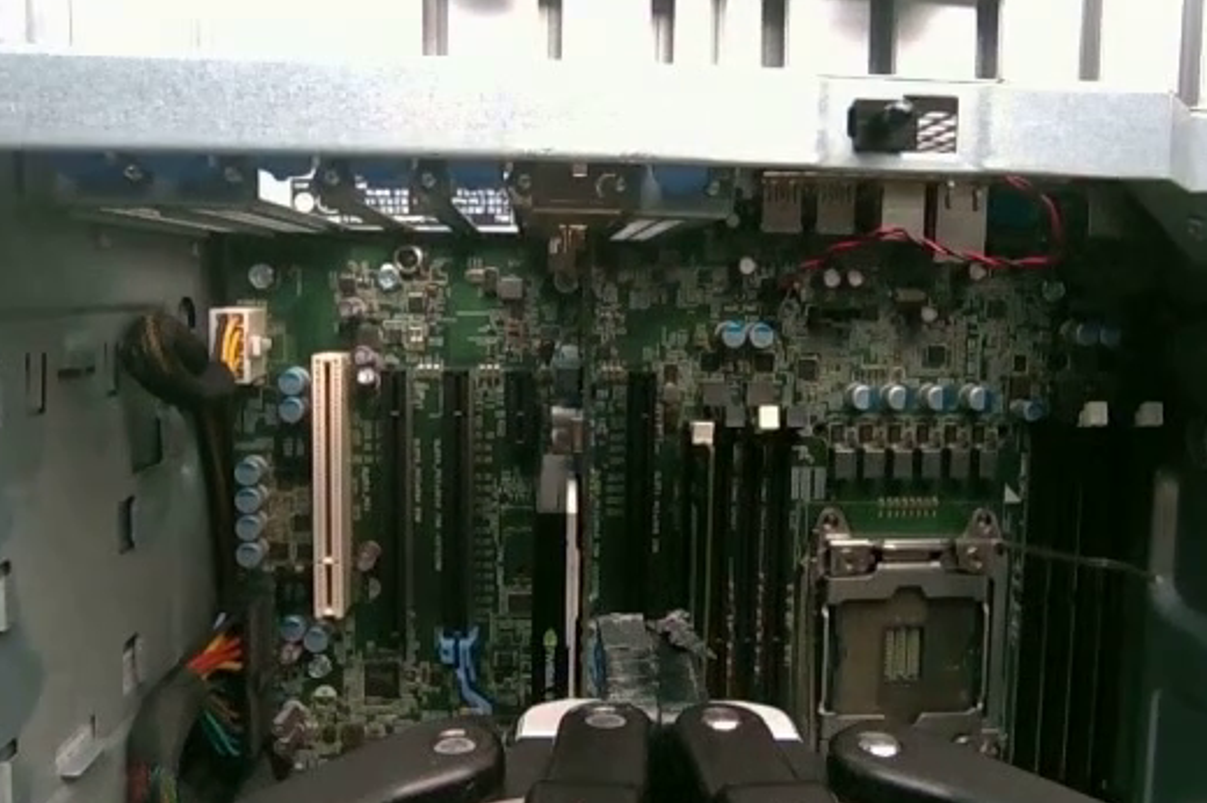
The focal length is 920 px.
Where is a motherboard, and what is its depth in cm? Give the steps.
Pixel: (757, 435)
Edges: (238, 503), (1024, 470)
Span in pixels = sqrt((1024 - 238)**2 + (503 - 470)**2) = 787 px
Actual span ~ 27.0 cm
Distance from the camera = focal length * actual span / span in pixels = 920 * 27.0 / 787 = 31.6 cm
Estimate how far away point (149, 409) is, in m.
0.26
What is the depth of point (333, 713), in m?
0.31
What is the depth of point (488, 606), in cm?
31.3
